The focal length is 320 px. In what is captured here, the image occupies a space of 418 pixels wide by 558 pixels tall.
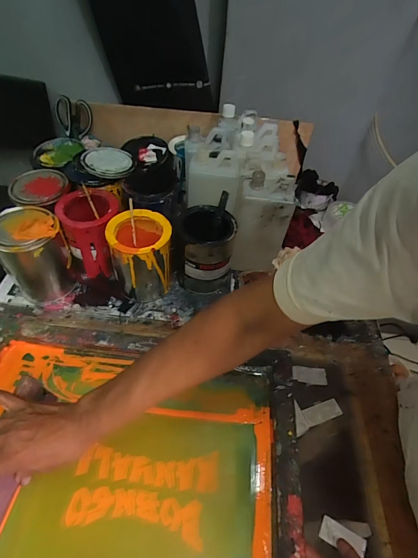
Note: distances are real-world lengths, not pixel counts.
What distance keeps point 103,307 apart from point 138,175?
0.27 metres

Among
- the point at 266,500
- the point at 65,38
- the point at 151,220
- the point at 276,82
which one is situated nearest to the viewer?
the point at 266,500

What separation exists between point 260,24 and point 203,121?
0.799ft

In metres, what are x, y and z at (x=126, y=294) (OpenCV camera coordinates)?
(-0.161, 0.031, 0.616)

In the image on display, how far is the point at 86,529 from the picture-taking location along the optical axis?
39.8cm

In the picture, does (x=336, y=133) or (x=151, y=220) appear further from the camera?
(x=336, y=133)

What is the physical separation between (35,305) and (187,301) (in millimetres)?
285

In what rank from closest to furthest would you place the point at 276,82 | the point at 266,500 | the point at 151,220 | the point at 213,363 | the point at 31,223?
the point at 213,363
the point at 266,500
the point at 31,223
the point at 151,220
the point at 276,82

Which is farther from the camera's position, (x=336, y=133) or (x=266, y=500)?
(x=336, y=133)

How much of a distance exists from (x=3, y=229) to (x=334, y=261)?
1.644ft

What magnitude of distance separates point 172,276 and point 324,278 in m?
0.42

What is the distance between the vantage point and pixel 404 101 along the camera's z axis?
0.78 meters

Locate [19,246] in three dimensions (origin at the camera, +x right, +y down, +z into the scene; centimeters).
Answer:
(-29.6, -5.1, 49.5)

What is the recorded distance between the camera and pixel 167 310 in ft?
2.00

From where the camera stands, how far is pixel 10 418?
1.218ft

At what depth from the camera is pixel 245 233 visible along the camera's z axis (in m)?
0.60

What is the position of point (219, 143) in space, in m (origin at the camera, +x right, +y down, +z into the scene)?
(0.022, -0.276, 0.646)

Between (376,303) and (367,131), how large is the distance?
73.1cm

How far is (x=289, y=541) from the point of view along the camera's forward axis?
14.60 inches

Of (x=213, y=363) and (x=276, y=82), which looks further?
(x=276, y=82)

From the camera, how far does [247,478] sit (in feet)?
1.44

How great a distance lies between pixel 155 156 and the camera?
66.0 centimetres

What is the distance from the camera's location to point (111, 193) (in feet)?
2.05
